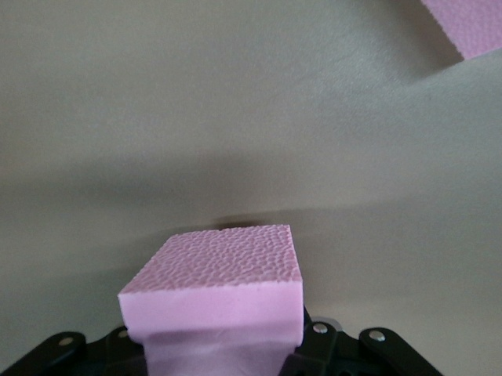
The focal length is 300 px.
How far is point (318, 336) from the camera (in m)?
0.108
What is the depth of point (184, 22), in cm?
16.4
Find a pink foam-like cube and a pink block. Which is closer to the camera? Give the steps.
Pink foam-like cube: at (213, 307), depth ≈ 9.5 cm
Pink block: at (471, 23), depth ≈ 15.7 cm
Depths: 9.5 < 15.7
Closer: pink foam-like cube
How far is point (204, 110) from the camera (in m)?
0.173
